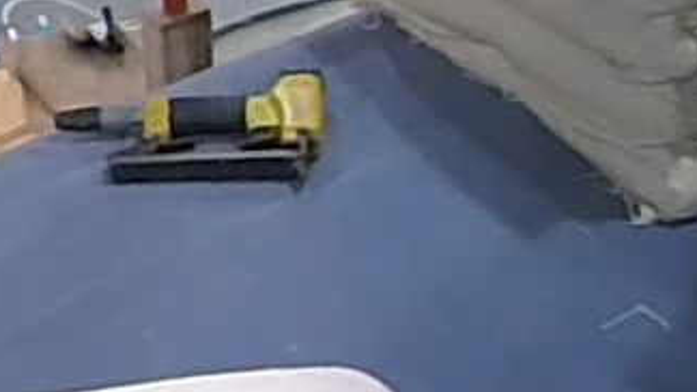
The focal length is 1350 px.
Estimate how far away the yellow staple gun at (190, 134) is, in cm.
127.1
